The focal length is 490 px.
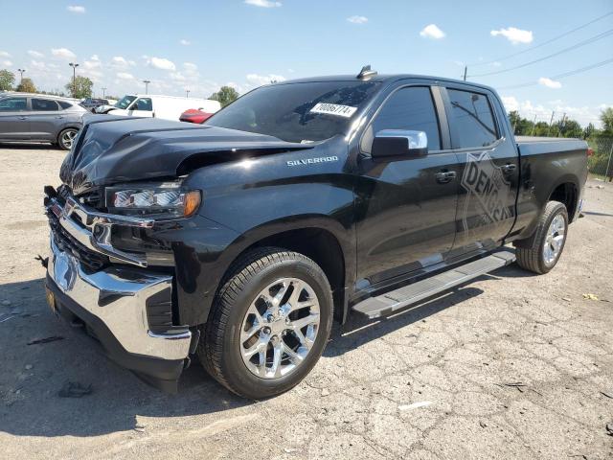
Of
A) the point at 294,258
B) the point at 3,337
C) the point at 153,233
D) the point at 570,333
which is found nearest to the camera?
the point at 153,233

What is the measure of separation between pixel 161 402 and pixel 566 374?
269cm

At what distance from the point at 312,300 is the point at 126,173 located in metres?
1.26

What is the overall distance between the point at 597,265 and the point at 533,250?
141 cm

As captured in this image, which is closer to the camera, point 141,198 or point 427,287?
point 141,198

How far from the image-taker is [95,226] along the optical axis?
242 cm

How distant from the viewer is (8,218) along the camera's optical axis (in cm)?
625

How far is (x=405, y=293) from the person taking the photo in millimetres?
3502

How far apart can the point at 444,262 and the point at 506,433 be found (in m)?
1.57

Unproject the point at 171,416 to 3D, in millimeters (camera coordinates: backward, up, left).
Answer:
(-2684, -1023, 739)

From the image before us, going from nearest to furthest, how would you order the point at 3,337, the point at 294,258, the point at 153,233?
the point at 153,233 < the point at 294,258 < the point at 3,337

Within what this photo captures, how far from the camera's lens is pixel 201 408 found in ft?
9.06

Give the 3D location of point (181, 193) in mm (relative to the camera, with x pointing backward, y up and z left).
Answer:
(-2359, 178, 603)

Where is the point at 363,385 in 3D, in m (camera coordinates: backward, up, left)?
(-3.08, -0.98, -0.36)

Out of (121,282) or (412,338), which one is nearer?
(121,282)

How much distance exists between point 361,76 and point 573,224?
6.52 meters

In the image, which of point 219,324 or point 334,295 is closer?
point 219,324

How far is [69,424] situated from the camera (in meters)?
2.56

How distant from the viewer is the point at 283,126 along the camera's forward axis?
11.4ft

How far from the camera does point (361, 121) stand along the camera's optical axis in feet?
10.5

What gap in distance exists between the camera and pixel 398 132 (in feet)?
10.2

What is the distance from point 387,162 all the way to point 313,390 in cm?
152

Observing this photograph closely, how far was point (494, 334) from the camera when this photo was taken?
395 cm
